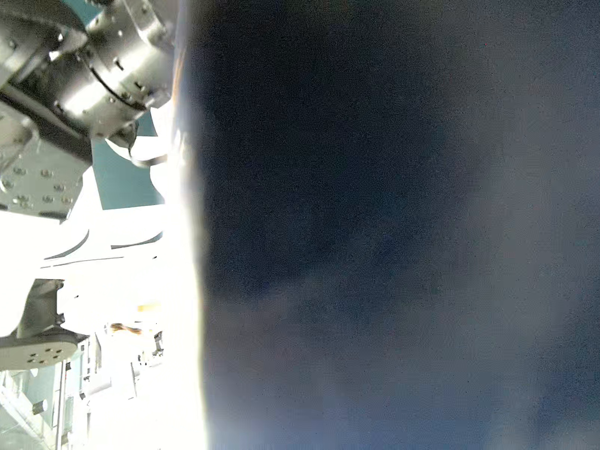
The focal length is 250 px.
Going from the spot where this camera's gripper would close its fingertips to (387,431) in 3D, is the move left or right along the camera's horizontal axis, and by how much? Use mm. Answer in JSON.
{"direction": "right", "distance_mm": 37}

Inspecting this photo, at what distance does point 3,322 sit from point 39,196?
194mm

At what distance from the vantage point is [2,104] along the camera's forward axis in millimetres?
159

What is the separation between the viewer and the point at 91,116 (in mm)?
183

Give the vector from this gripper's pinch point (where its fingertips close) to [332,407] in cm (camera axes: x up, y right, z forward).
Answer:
(-2.5, 1.4, 1.7)

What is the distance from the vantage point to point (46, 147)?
174mm

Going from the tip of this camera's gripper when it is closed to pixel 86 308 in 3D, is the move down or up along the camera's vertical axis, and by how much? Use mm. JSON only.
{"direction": "down", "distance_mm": 53}

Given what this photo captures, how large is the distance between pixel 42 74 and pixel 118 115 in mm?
47

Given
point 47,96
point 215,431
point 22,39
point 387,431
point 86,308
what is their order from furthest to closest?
1. point 86,308
2. point 47,96
3. point 22,39
4. point 387,431
5. point 215,431

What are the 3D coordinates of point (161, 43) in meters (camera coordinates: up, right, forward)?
(0.103, -0.084, 0.153)

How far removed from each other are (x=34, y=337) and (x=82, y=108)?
0.296 meters

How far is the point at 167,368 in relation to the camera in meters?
0.088

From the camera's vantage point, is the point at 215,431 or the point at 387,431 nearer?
the point at 215,431

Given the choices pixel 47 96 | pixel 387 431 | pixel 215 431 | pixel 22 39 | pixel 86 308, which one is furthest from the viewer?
pixel 86 308

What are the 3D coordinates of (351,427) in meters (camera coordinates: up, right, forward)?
(-0.049, 0.013, 0.065)

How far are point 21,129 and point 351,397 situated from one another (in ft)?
0.806

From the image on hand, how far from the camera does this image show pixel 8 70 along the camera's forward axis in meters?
0.151

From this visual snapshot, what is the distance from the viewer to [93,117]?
184 mm

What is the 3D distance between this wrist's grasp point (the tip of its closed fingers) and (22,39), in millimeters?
226

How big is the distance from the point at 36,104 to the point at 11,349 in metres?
0.292

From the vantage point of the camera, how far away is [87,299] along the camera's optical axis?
33.4 centimetres

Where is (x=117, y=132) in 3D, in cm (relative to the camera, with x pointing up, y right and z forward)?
(7.6, -16.0, 22.1)

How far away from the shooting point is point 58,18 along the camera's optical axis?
15.3 cm

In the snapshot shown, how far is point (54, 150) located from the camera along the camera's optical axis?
178 millimetres

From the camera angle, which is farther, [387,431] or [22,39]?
[22,39]

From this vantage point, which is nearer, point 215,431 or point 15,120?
point 215,431

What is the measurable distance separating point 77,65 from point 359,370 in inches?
9.44
